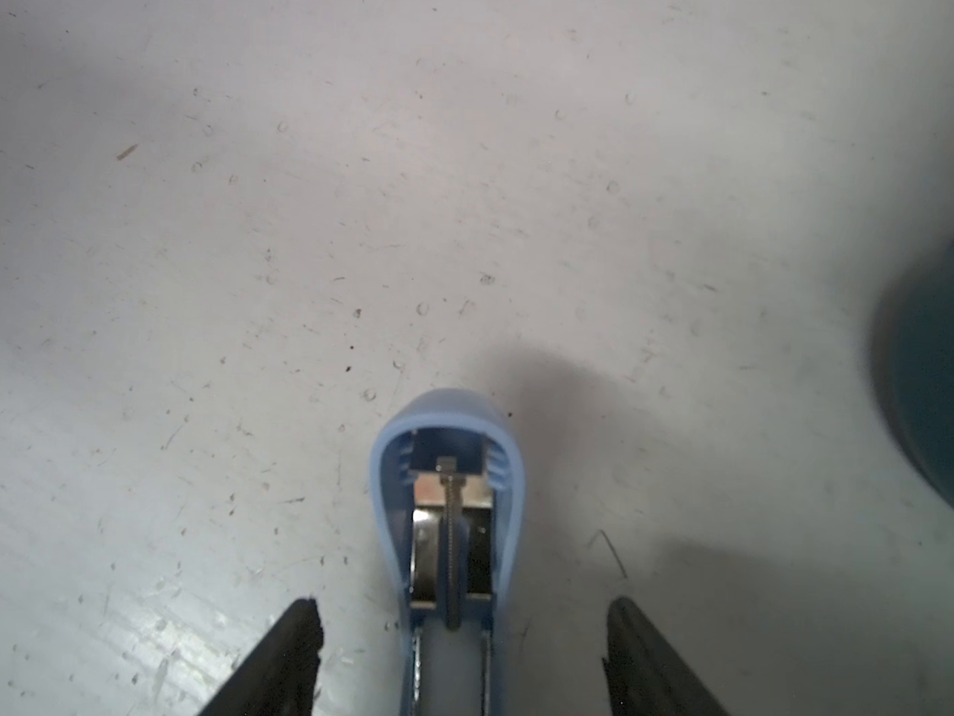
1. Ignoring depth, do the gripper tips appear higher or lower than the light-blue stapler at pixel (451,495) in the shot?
The gripper tips are lower in the shot.
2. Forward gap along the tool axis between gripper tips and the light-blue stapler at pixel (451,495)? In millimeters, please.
I'd say 7 mm.
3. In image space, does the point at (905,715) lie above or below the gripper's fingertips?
The point at (905,715) appears below the gripper's fingertips in the picture.
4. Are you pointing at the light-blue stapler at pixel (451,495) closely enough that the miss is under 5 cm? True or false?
True.
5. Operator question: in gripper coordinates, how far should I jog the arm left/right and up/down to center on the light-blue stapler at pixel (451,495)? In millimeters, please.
It's 1 mm to the left and 25 mm up.
